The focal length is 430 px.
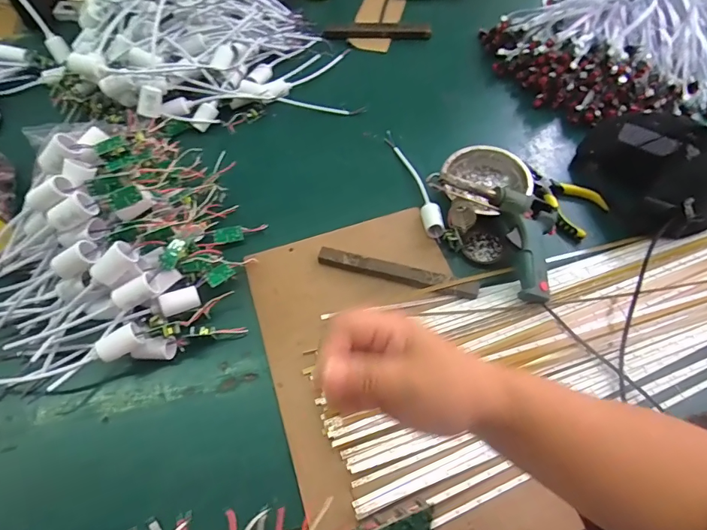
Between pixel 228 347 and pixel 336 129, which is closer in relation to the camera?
pixel 228 347

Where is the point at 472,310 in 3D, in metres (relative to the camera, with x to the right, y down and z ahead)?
(0.153, 0.058, 0.537)

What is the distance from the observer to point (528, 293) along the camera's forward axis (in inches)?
20.35

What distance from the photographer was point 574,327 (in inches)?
20.40

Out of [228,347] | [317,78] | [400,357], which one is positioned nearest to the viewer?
[400,357]

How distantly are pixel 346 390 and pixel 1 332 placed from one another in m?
0.534

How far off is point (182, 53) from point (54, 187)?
1.144 ft

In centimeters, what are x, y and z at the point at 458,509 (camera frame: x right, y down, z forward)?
(10.9, 25.3, 43.7)

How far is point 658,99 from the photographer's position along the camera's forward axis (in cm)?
65.2

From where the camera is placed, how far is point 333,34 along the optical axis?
0.827 m

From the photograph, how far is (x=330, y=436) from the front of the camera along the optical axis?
0.472 m

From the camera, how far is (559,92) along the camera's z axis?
0.707m

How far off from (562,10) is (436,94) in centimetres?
24.9

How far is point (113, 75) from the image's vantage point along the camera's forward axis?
661 millimetres

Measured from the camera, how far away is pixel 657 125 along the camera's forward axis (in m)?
0.606

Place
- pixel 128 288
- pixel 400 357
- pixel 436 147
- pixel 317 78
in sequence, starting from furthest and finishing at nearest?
pixel 317 78 > pixel 436 147 > pixel 128 288 > pixel 400 357

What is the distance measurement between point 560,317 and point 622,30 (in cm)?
50.3

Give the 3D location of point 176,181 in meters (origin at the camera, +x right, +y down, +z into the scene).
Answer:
(-0.258, -0.122, 0.639)

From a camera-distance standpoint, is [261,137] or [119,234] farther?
[261,137]

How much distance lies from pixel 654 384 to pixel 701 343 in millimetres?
87

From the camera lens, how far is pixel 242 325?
1.826 feet

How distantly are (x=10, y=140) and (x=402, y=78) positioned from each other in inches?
27.04

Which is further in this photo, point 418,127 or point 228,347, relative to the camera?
point 418,127
